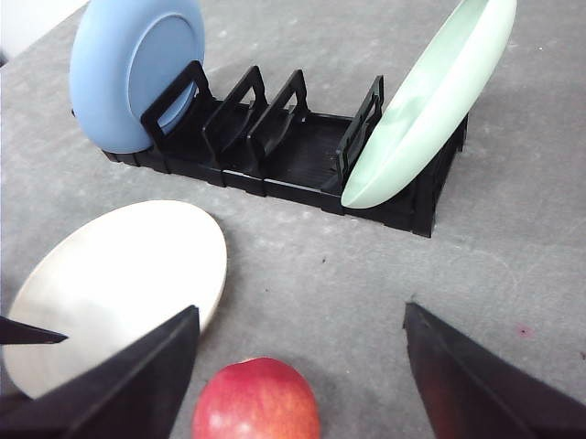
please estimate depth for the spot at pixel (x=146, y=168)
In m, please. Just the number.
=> 0.498
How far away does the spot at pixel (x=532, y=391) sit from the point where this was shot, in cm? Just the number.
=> 7.7
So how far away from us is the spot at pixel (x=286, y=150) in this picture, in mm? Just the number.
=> 441
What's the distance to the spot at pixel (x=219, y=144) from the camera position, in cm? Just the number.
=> 42.1
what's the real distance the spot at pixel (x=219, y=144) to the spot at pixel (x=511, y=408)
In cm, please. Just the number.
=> 38.4
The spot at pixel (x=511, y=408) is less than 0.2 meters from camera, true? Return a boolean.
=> True
